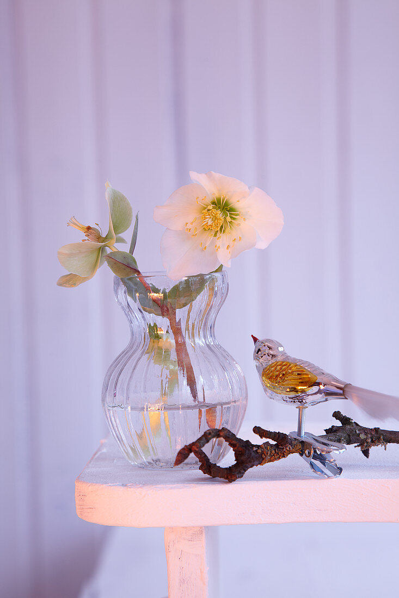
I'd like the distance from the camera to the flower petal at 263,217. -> 16.2 in
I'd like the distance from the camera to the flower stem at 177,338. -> 17.1 in
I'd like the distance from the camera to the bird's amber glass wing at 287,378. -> 15.8 in
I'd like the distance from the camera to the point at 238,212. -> 16.2 in
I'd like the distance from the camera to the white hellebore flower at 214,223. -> 16.2 in
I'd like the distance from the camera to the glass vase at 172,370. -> 16.8 in
